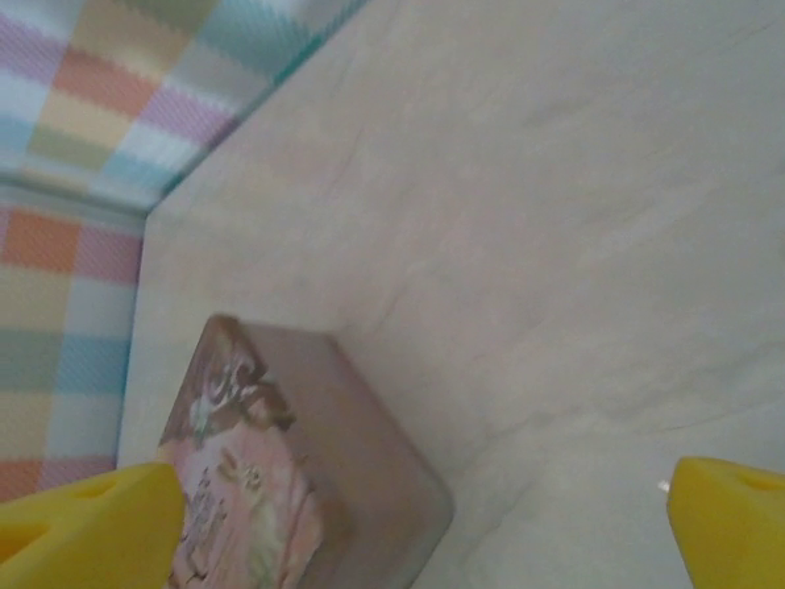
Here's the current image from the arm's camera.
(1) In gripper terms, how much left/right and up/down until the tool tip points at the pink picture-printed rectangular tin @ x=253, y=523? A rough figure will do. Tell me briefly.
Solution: Translate 81 millimeters to the left and 139 millimeters down.
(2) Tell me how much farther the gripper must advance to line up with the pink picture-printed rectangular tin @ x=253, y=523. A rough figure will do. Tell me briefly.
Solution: 106 millimeters forward.
